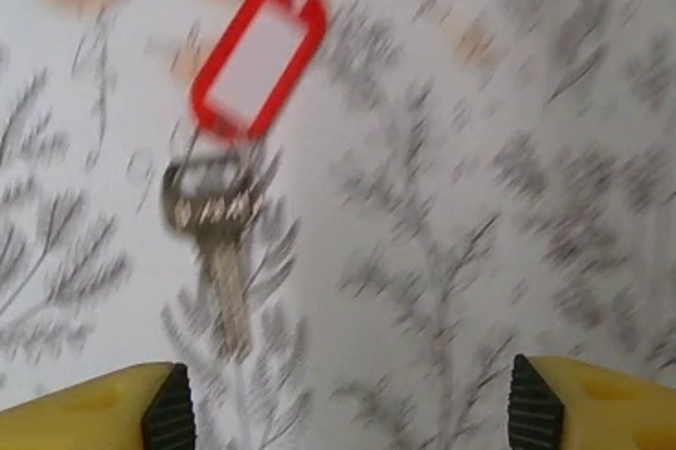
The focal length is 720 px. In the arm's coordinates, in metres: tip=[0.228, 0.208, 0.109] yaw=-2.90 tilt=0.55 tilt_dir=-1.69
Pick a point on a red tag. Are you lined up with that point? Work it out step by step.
Red tag: at (250, 74)
Going straight down, the gripper lands at: (270, 287)
Offset right in the image: about -0.005 m
Offset up in the image: about 0.056 m
Image right, in the arm's axes = (cos(yaw), sin(yaw)) = (cos(-2.90), sin(-2.90)) = (-0.971, -0.239)
Image up, in the arm's axes = (-sin(yaw), cos(yaw)) = (0.239, -0.971)
Move = offset right * image right + offset up * image up = -0.005 * (-0.971, -0.239) + 0.056 * (0.239, -0.971) = (0.018, -0.053) m
New position = tip + move = (0.228, 0.208) + (0.018, -0.053) = (0.246, 0.155) m
Distance to move = sqrt(0.018^2 + (-0.053)^2) = 0.056 m
Lined up (within 0.02 m)? 0.056 >= 0.02, so no
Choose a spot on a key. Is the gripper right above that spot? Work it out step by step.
Key: at (210, 193)
Going straight down, the gripper lands at: (270, 287)
Offset right in the image: about -0.016 m
Offset up in the image: about 0.024 m
Image right, in the arm's axes = (cos(yaw), sin(yaw)) = (cos(-2.90), sin(-2.90)) = (-0.971, -0.239)
Image up, in the arm's axes = (-sin(yaw), cos(yaw)) = (0.239, -0.971)
Move = offset right * image right + offset up * image up = -0.016 * (-0.971, -0.239) + 0.024 * (0.239, -0.971) = (0.021, -0.019) m
New position = tip + move = (0.228, 0.208) + (0.021, -0.019) = (0.249, 0.189) m
Distance to move = sqrt(0.021^2 + (-0.019)^2) = 0.028 m
Lined up (within 0.02 m)? 0.028 >= 0.02, so no
